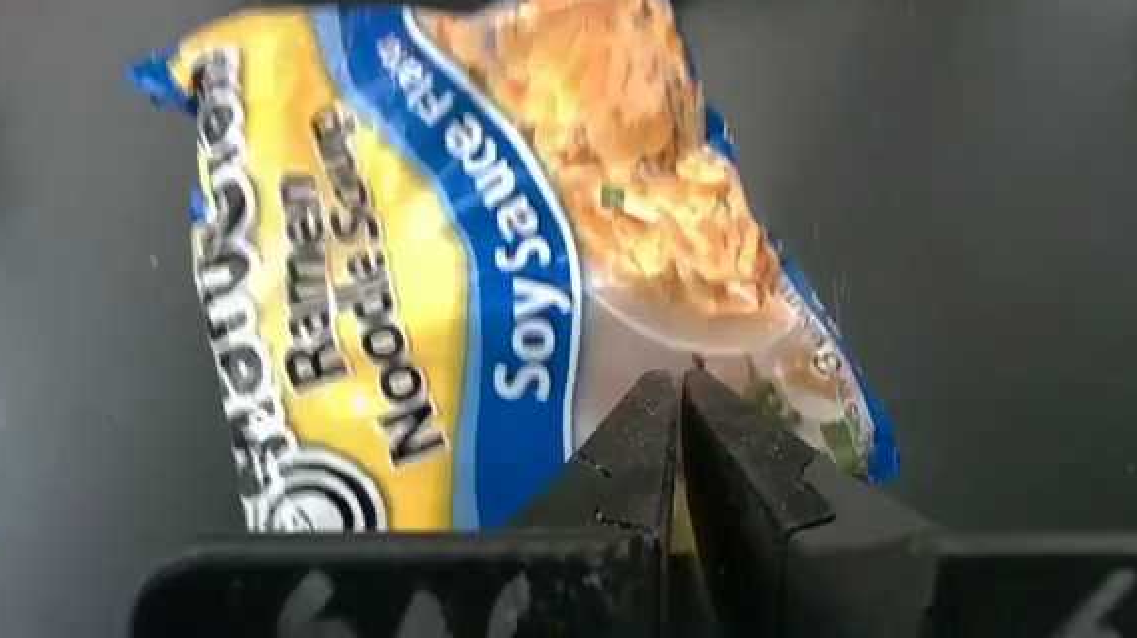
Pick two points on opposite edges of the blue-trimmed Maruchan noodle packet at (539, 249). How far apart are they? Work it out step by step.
Real size ~ 9.4 cm
Edge pixels: (208, 334), (745, 197)
Size in the image = sqrt((745 - 208)**2 + (334 - 197)**2) = 554 px
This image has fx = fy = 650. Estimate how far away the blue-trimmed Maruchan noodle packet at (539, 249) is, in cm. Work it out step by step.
Distance = focal length * real size / size in the image = 650 * 9.4 / 554 = 11.0 cm
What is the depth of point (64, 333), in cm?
13.6
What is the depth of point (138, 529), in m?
0.12
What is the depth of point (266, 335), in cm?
10.3
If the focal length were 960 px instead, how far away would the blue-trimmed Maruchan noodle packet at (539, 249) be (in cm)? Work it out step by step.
Distance = focal length * real size / size in the image = 960 * 9.4 / 554 = 16.3 cm
